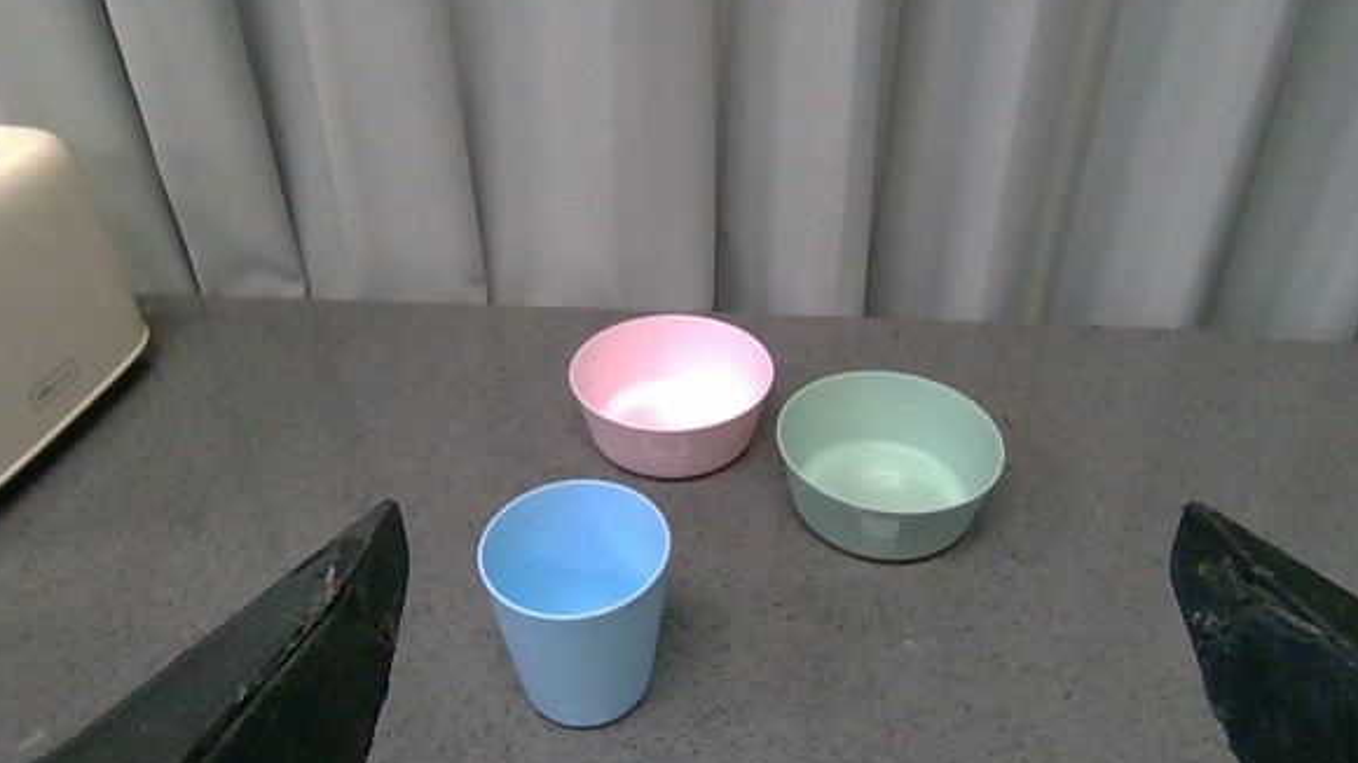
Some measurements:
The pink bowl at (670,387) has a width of 112 mm.
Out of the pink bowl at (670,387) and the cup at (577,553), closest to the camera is the cup.
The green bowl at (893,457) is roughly 115 mm across.
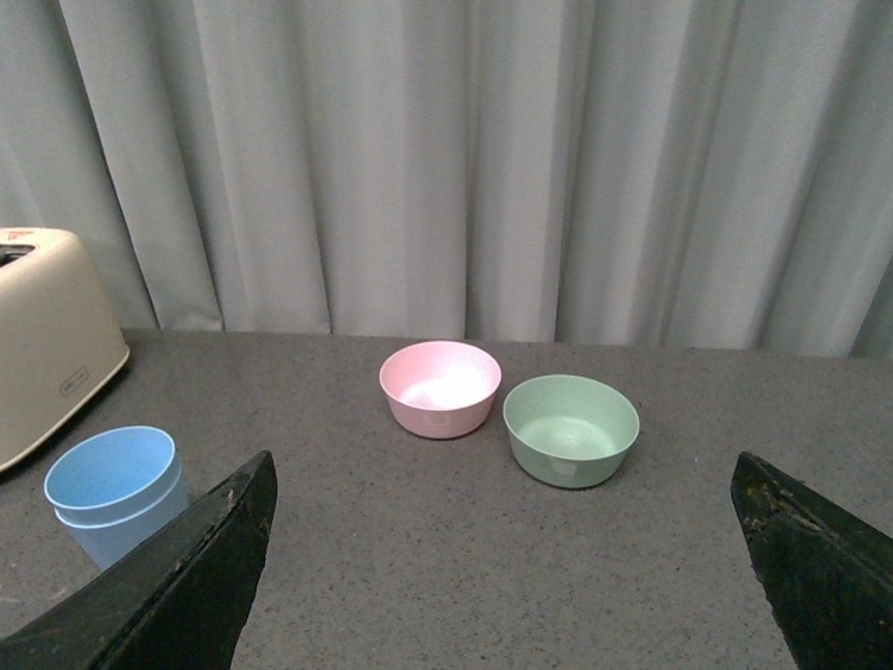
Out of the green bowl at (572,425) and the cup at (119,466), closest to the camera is the cup.
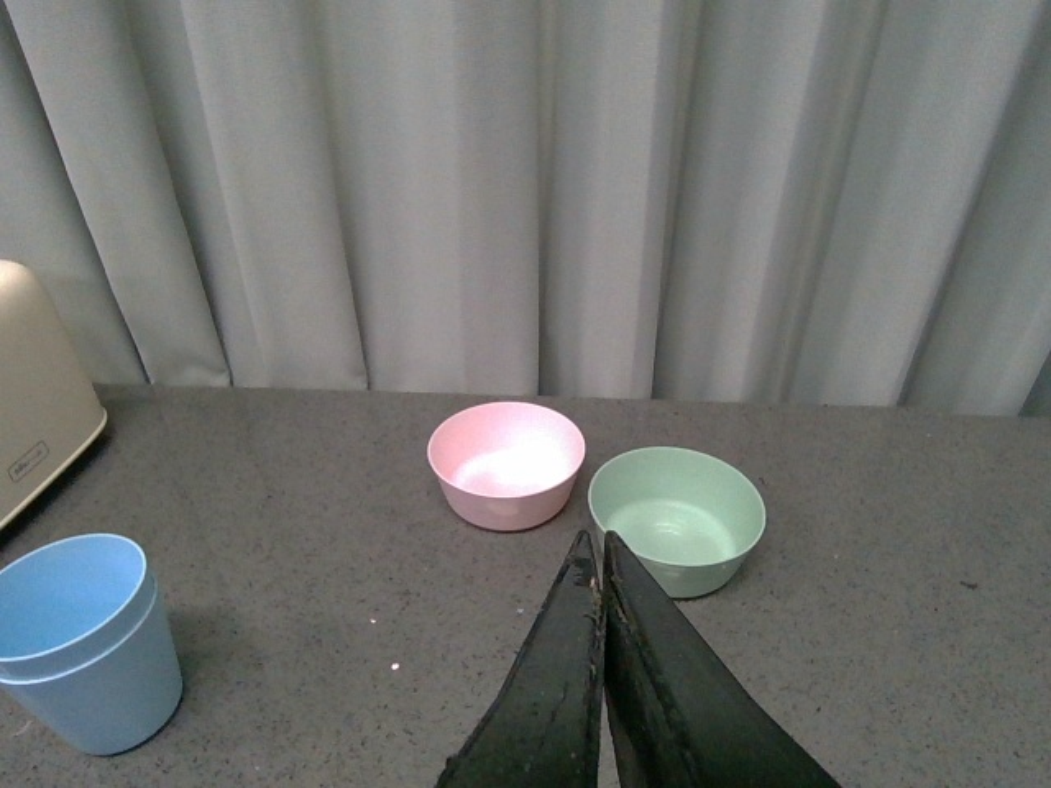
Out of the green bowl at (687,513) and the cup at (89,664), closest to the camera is the cup.
